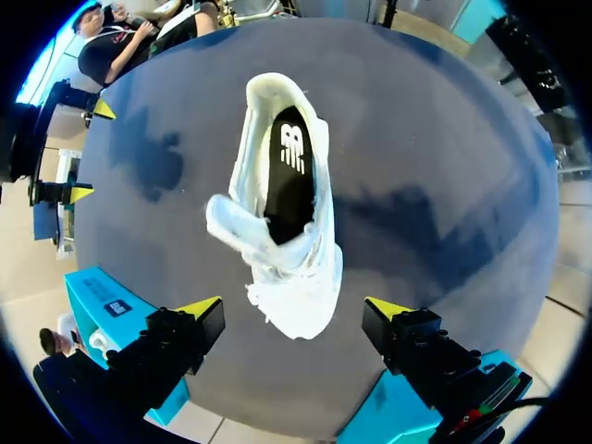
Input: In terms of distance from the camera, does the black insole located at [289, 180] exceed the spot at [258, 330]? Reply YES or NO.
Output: NO
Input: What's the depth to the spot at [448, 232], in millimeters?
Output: about 218 mm
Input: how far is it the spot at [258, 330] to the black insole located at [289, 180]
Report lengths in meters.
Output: about 0.226 m
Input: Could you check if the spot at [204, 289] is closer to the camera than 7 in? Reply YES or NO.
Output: NO
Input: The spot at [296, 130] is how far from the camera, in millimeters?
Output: about 197 mm
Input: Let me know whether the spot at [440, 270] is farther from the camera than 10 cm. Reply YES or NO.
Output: YES
